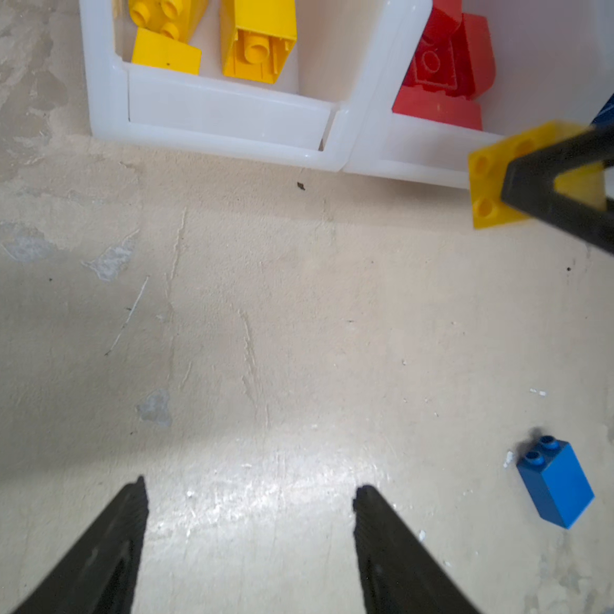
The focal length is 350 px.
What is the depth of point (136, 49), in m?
0.163
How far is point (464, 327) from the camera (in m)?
0.225
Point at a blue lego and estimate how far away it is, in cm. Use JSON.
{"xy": [551, 471], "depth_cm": 21.5}
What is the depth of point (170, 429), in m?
0.169
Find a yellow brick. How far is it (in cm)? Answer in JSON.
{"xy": [582, 182], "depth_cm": 13.0}
